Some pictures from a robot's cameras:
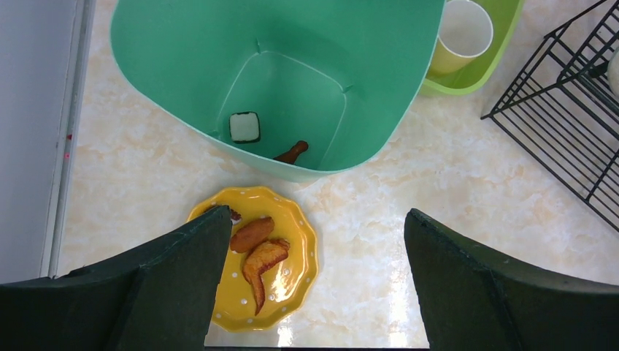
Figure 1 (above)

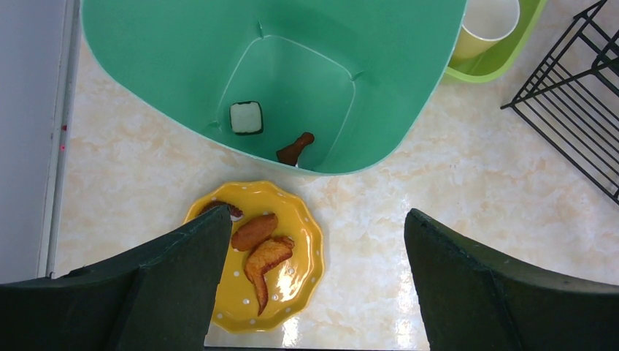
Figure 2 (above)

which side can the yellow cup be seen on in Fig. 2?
right
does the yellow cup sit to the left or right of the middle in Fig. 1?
right
